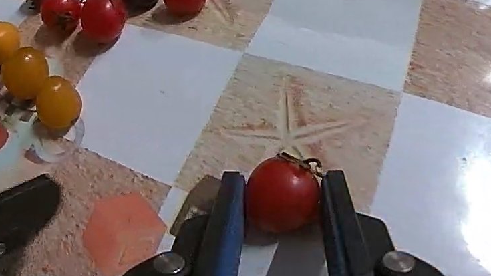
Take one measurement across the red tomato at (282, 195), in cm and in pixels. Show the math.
Physical size ~ 2.2 cm
Endpoints: (282, 155), (282, 232)
Size in pixels = 232 - 155 = 77 px
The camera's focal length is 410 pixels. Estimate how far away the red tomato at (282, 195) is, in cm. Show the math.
Distance = focal length * physical size / size in pixels = 410 * 2.2 / 77 = 11.7 cm
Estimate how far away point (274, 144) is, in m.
0.141
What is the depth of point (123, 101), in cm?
15.6
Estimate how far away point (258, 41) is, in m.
0.169
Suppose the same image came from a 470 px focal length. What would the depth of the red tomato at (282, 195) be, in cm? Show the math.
Distance = focal length * physical size / size in pixels = 470 * 2.2 / 77 = 13.4 cm
